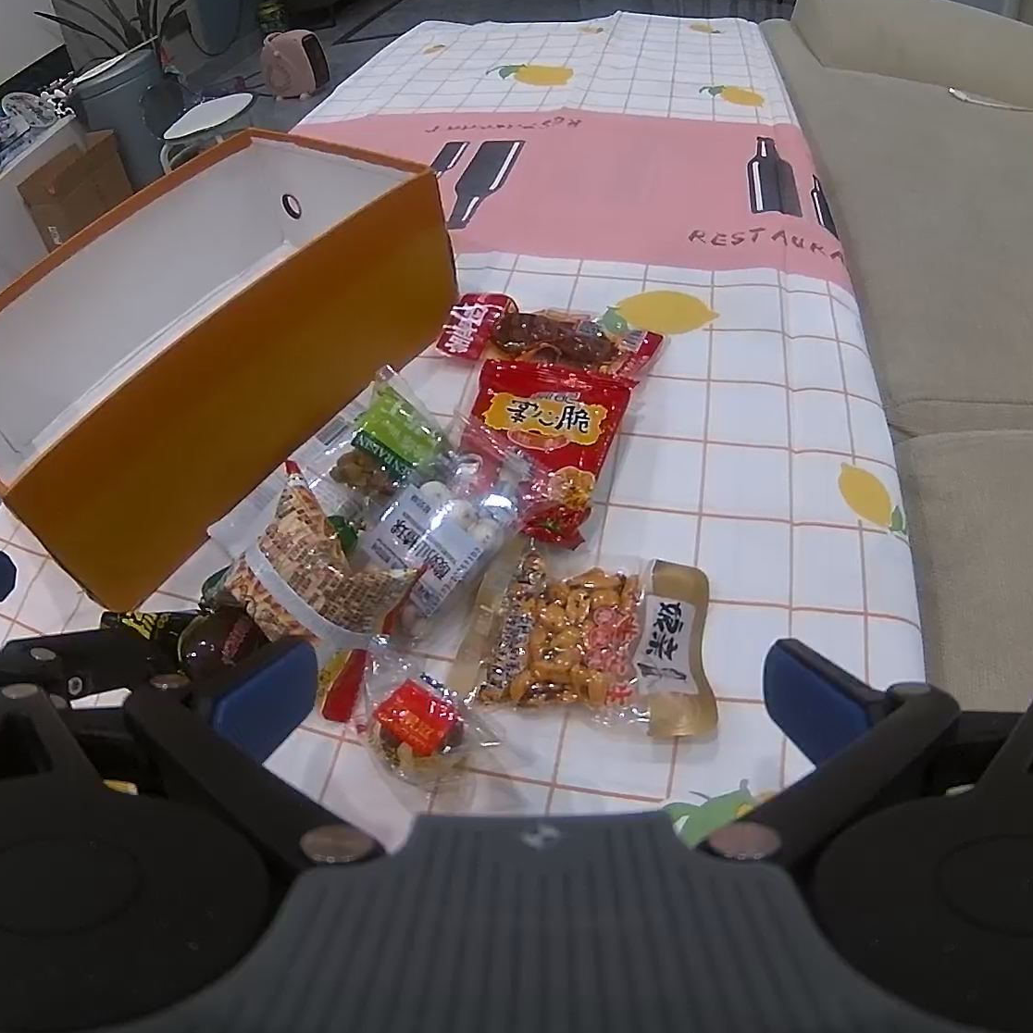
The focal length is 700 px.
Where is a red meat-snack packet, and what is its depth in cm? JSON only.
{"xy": [561, 416], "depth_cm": 36.3}
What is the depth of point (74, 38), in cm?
149.4
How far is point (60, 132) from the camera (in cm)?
136.3
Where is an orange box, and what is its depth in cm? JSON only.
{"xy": [175, 349], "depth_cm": 28.9}
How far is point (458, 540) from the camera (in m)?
0.309
